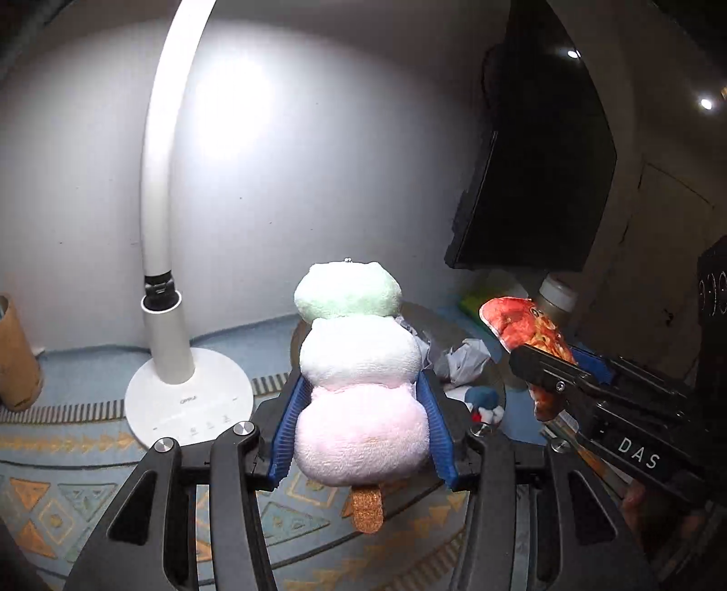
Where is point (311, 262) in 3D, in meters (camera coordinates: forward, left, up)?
(0.373, 0.067, 0.056)

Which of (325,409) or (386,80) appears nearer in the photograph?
(325,409)

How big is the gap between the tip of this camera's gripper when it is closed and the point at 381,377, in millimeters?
25

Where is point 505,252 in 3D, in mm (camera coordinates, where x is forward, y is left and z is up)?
(400, -233, 82)

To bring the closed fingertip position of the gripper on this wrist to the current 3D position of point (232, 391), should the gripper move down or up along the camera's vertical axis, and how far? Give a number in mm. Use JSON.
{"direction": "down", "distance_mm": 65}

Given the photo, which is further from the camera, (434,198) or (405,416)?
(434,198)

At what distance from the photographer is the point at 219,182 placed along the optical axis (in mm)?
254

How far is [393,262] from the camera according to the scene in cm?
45.3

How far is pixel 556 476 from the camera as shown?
0.053 m

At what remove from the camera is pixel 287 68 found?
213mm

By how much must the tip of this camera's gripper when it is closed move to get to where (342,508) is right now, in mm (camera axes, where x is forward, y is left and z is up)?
(83, 16, -162)

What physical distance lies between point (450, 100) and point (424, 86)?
0.056 metres

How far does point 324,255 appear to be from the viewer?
0.380 metres

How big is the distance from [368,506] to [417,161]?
0.408 meters

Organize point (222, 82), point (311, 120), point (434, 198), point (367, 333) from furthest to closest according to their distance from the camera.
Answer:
point (434, 198), point (311, 120), point (222, 82), point (367, 333)

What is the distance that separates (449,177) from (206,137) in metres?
0.364

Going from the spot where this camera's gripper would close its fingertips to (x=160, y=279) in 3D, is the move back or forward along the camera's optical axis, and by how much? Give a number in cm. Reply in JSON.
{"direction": "forward", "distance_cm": 7.9}

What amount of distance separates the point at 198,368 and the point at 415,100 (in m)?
0.448

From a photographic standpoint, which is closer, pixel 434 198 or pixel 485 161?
pixel 485 161

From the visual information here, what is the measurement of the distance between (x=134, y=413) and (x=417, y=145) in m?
0.493

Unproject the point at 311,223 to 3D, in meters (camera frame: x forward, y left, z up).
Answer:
(0.343, 0.062, 0.102)

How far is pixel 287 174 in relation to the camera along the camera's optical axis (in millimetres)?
291

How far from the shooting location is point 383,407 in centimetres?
9.6

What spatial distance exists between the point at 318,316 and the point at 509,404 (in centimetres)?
39.1

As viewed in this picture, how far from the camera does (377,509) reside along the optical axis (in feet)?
0.265

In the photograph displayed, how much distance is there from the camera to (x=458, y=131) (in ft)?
1.193

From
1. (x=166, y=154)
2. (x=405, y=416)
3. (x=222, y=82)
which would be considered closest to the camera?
(x=405, y=416)
